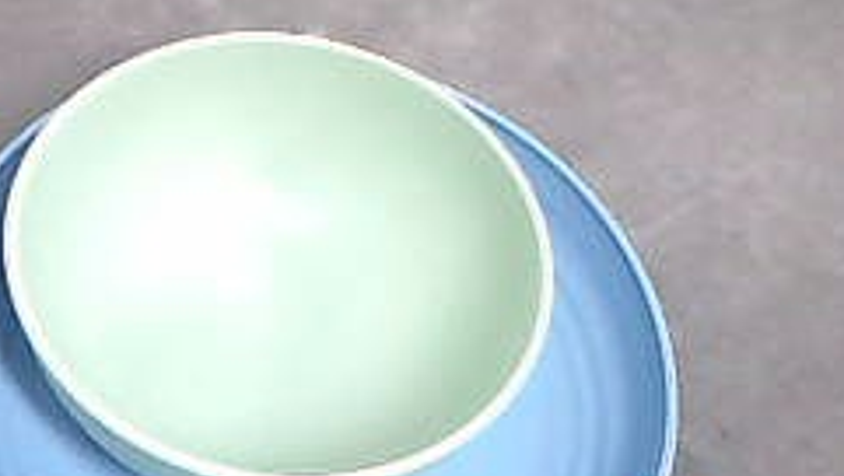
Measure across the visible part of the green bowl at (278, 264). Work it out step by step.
Real size ≈ 14.1 cm
Edges: (17, 301), (544, 225)
Size in the image = sqrt((544 - 17)^2 + (301 - 225)^2) = 532 px
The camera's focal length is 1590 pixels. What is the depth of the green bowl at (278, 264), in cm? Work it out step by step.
Distance from the camera = focal length * real size / size in the image = 1590 * 14.1 / 532 = 42.1 cm
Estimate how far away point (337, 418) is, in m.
0.426
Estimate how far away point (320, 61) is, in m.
0.446
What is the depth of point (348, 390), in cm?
43.2
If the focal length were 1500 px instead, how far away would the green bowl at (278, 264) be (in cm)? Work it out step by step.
Distance from the camera = focal length * real size / size in the image = 1500 * 14.1 / 532 = 39.8 cm
